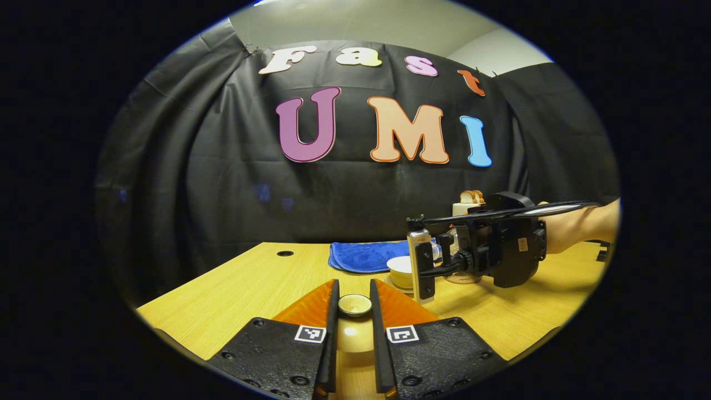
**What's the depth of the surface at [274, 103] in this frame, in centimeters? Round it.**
About 59 centimetres

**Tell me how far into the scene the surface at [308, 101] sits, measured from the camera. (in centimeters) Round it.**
About 60 centimetres

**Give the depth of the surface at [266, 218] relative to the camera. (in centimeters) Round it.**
About 62 centimetres

